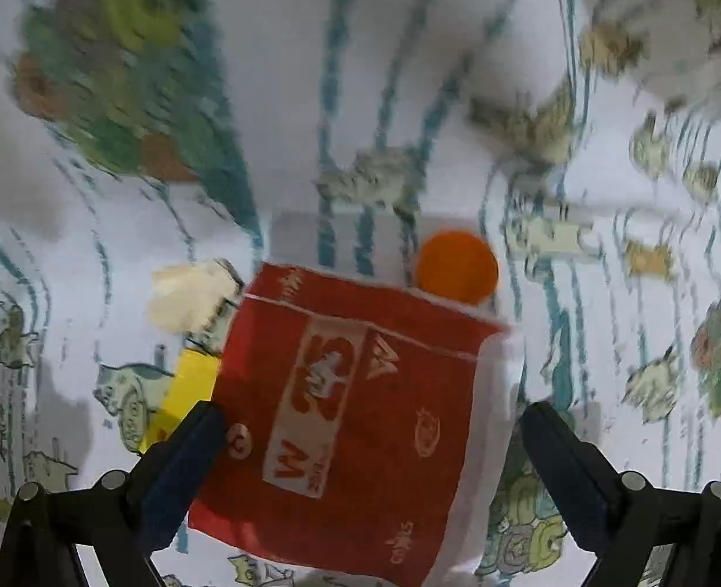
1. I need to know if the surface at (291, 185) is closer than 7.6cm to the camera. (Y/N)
N.
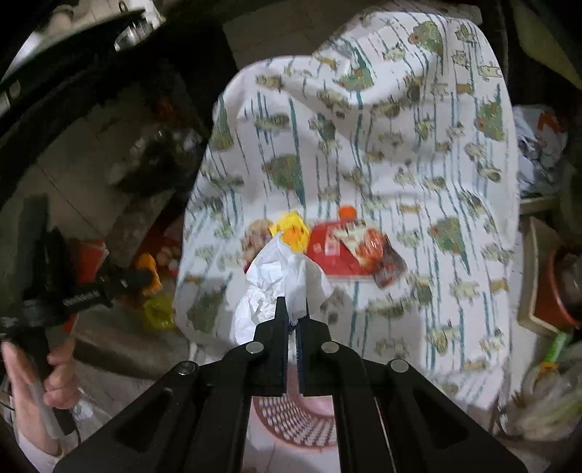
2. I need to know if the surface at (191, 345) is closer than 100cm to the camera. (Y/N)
Y.
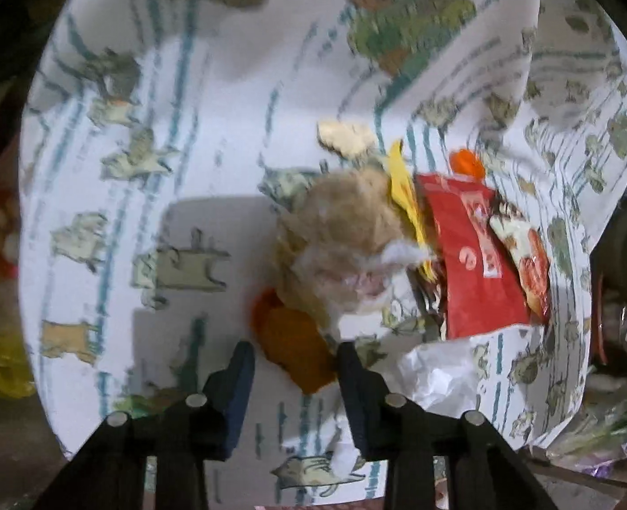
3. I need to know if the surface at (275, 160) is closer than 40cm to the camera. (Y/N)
Y.
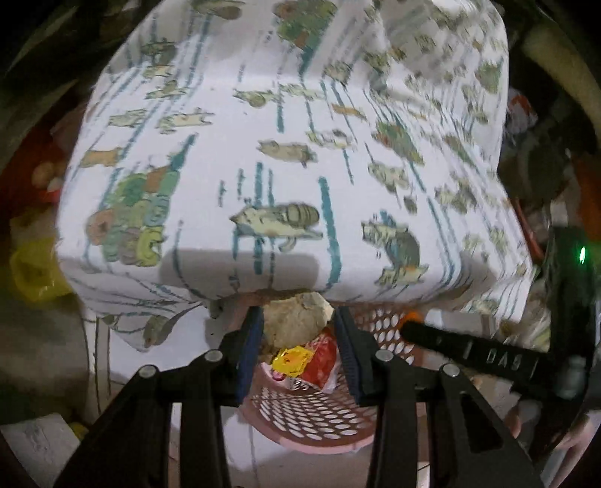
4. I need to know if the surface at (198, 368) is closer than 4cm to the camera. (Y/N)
N.
